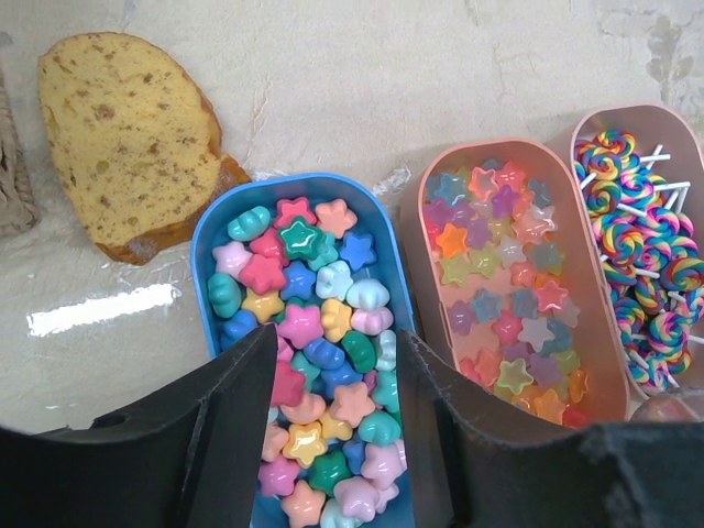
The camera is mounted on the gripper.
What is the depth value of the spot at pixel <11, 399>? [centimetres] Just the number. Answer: 21.5
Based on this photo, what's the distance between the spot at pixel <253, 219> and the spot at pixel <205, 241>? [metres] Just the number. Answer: 0.028
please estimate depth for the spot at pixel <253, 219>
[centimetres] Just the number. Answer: 22.6
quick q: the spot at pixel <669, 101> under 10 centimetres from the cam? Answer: No
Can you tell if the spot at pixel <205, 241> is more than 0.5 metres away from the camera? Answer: No
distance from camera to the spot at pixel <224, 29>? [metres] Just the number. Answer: 0.262
